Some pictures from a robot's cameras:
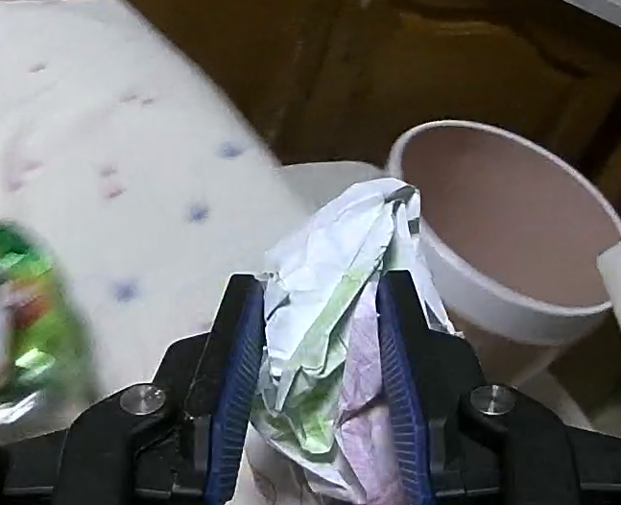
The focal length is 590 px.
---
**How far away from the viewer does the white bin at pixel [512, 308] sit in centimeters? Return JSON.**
{"value_cm": 34}

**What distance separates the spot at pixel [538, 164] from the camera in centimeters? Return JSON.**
{"value_cm": 48}

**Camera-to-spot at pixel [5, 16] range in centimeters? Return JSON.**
{"value_cm": 41}

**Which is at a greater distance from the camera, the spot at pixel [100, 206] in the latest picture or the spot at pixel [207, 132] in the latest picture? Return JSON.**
{"value": "spot at pixel [207, 132] in the latest picture"}

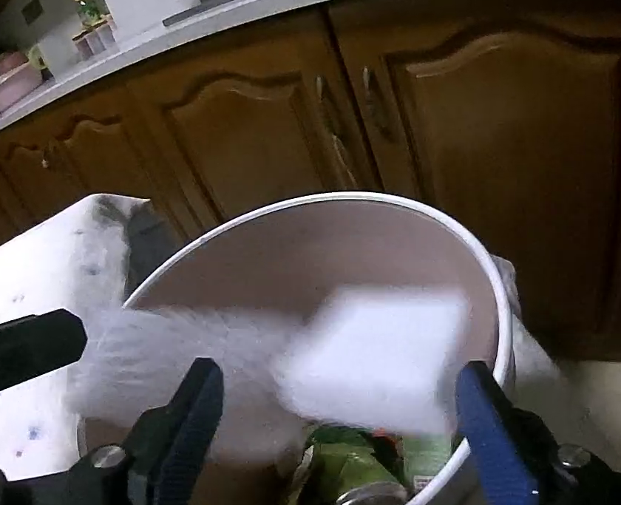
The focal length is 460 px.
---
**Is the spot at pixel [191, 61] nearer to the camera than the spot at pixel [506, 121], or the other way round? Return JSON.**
{"value": "spot at pixel [506, 121]"}

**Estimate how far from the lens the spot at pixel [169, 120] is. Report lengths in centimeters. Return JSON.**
{"value_cm": 81}

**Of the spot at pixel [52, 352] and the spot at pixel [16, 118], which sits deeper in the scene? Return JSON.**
{"value": "spot at pixel [16, 118]"}

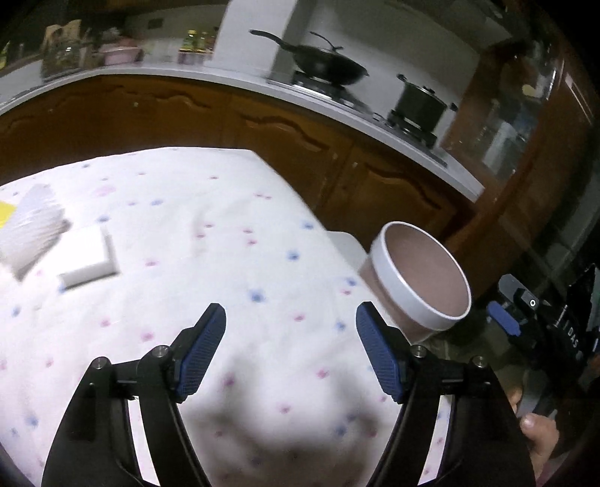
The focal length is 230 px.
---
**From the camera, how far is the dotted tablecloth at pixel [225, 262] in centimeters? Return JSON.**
{"value_cm": 23}

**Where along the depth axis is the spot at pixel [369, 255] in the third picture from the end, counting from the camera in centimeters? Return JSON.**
{"value_cm": 13}

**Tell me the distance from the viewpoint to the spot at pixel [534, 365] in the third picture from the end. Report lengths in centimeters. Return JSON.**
{"value_cm": 38}

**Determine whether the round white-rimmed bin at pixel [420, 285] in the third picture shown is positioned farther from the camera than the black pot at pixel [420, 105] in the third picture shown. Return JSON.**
{"value": false}

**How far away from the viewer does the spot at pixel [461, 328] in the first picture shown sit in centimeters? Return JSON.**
{"value_cm": 36}

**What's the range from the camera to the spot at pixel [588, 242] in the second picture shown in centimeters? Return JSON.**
{"value_cm": 61}

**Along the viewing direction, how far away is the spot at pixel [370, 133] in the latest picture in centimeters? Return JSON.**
{"value_cm": 61}

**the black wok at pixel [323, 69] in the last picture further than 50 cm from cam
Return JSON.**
{"value": true}

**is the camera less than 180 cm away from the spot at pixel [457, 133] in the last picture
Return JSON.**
{"value": true}

